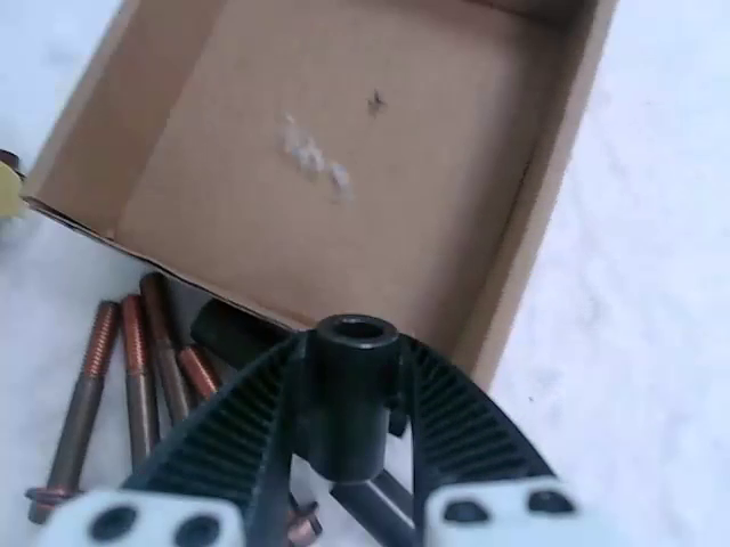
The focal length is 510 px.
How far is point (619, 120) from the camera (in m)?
0.209
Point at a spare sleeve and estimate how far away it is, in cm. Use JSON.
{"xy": [235, 329], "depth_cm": 19.0}
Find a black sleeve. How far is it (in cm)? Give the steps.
Pixel: (355, 399)
Endpoints: (339, 483), (361, 314)
Apparent span = sqrt((361 - 339)^2 + (483 - 314)^2) = 170 px
Real span: about 4.2 cm
Depth = focal length * real span / apparent span = 510 * 4.2 / 170 = 12.6 cm
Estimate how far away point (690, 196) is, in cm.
20.3
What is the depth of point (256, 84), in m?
0.217
